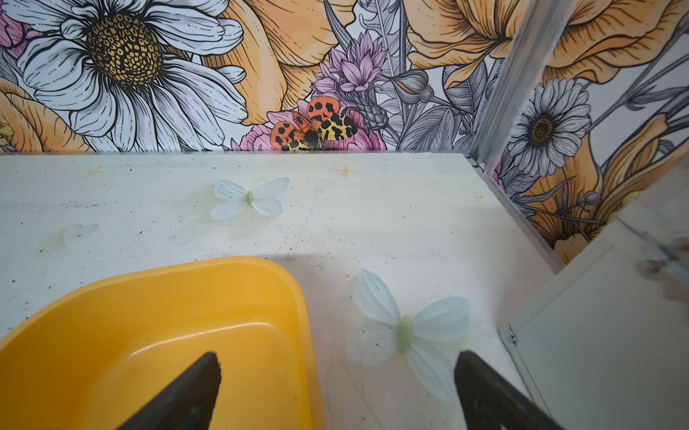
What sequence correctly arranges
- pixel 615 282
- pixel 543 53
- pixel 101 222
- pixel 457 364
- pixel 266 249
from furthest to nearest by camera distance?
pixel 543 53
pixel 101 222
pixel 266 249
pixel 615 282
pixel 457 364

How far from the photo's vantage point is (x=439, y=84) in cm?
38.4

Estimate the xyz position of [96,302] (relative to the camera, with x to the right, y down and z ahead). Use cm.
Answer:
(-15.1, 4.3, 15.0)

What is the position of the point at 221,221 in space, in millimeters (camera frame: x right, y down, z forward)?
(-139, -6, 288)

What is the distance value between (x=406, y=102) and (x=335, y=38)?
142mm

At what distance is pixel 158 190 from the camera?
32.8cm

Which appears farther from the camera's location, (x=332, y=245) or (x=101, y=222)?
(x=101, y=222)

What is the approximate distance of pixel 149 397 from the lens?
16.0 centimetres

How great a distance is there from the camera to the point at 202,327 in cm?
19.0

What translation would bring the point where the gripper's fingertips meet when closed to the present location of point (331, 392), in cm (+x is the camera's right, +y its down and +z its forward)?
(-0.3, 5.7, 7.3)

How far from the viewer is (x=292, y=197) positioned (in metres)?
0.320

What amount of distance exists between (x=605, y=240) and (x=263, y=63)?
41.2 cm

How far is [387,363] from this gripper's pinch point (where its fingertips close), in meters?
0.104

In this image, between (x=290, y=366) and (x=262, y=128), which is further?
(x=262, y=128)

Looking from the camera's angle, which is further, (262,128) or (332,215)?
(262,128)

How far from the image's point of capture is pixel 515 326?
18.2 centimetres

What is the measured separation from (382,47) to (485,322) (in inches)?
14.03

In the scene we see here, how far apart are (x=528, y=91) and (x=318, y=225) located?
367mm

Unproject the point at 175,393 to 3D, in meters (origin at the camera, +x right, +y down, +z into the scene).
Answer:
(-0.048, 0.046, 0.071)

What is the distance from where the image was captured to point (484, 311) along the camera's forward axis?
0.696ft

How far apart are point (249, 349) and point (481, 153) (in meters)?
0.459

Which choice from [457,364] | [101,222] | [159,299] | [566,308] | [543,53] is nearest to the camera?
[457,364]

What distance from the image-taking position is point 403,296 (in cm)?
22.0

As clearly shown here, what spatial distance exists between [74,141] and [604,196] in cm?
78.0

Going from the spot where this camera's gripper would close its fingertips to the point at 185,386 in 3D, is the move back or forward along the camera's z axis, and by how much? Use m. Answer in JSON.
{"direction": "back", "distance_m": 0.020}

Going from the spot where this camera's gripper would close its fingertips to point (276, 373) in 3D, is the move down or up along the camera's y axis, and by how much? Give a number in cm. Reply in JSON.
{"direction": "down", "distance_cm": 4.7}

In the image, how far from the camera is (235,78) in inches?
14.46
